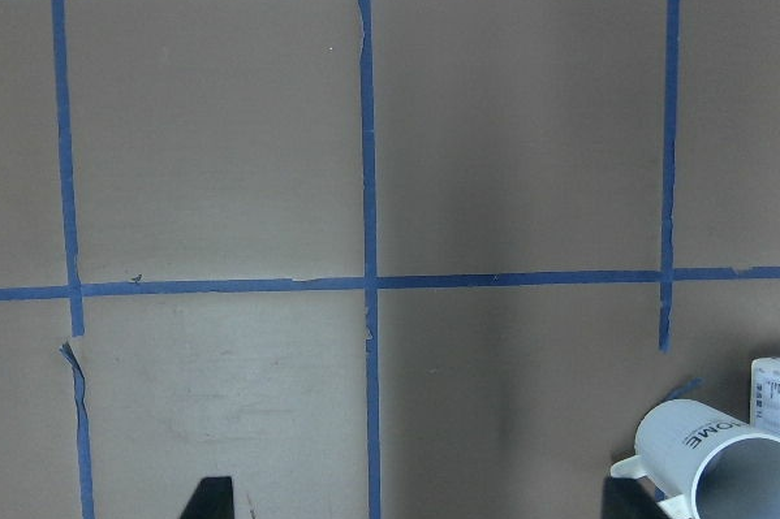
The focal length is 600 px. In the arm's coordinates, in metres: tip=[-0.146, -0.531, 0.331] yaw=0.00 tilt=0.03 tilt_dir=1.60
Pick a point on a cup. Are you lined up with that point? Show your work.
Cup: at (692, 474)
Spot straight below the gripper: (382, 313)
Gap right in the image ≈ 0.209 m
Gap up in the image ≈ -0.102 m
Image right, in the arm's axes = (cos(yaw), sin(yaw)) = (cos(0.00), sin(0.00)) = (1.000, 0.000)
Image up, in the arm's axes = (-sin(yaw), cos(yaw)) = (0.000, 1.000)
Move = gap right × image right + gap up × image up = 0.209 × (1.000, 0.000) + (-0.102) × (0.000, 1.000) = (0.209, -0.102) m
Goal = tip + move = (-0.146, -0.531) + (0.209, -0.102) = (0.063, -0.633) m
Length of the move = √(0.209² + (-0.102)²) = 0.233 m
Lined up (within 0.02 m)? 0.233 ≥ 0.02, so no
